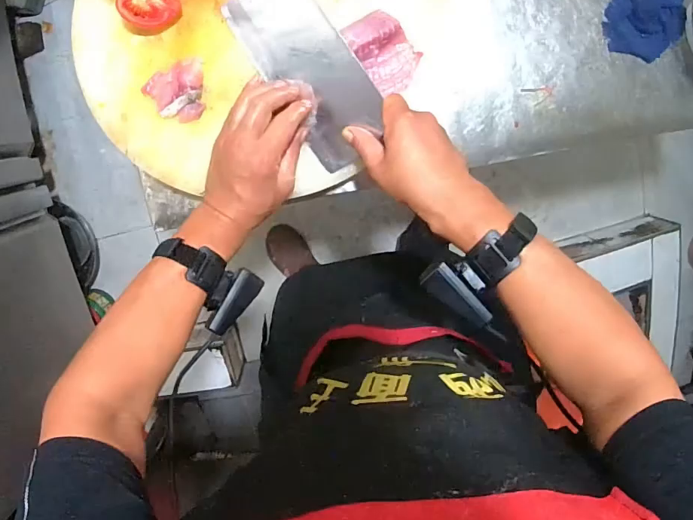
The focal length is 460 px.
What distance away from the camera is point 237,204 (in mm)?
416

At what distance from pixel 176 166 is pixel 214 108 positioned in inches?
2.90

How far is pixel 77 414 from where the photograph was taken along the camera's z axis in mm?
278

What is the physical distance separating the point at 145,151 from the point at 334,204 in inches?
41.94

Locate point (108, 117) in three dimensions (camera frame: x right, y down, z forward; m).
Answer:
(-0.257, -0.155, 0.439)

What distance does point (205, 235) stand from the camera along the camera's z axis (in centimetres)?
40.7

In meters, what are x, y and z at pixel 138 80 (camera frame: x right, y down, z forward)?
(-0.222, -0.195, 0.438)

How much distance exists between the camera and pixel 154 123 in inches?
17.68

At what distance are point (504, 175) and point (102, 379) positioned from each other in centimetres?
134.5

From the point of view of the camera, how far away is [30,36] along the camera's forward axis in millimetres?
1087

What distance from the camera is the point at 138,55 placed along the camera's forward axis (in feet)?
1.418

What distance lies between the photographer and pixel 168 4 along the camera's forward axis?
39.6cm

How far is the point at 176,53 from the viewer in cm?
44.0

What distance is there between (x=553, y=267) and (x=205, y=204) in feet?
1.032

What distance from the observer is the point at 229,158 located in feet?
1.335

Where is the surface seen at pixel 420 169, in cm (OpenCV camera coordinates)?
(6.2, -7.4, 37.6)

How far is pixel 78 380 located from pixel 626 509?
0.371m
